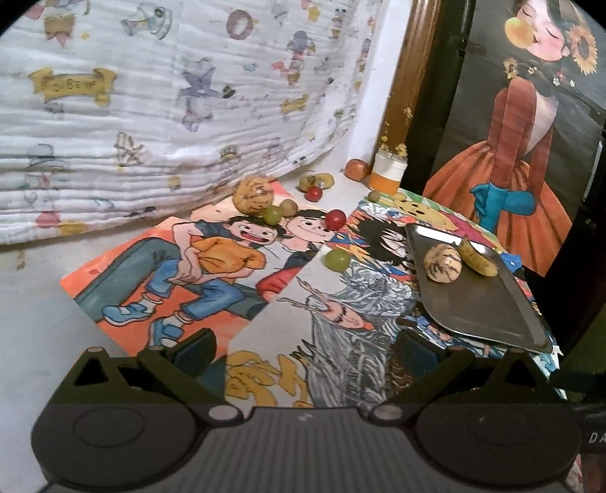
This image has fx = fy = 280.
Operator: Where along the depth axis is the dark metal tray at (485,303), counting from the camera?
Robot: Around 32.6 cm.
Operator: Quick one: depth of the reddish apple at (357,169)?
Robot: Somewhere near 70.3 cm.
Operator: What's the distance to the printed blanket at (171,95) from the camera position?
Robot: About 19.3 cm.
Operator: Compute the depth of the small banana at (478,259) in camera coordinates.
Robot: I'd say 39.4 cm.
Operator: depth of the orange-and-white jar at (388,173)
Robot: Roughly 64.7 cm.
Operator: What is the distance between the camera and the striped round melon at (442,262)?
Robot: The camera is 32.3 cm from the striped round melon at (442,262).
Operator: How far do you reckon the reddish apple at (357,169) is from the striped round melon at (442,262)?
Robot: That's roughly 45.4 cm.
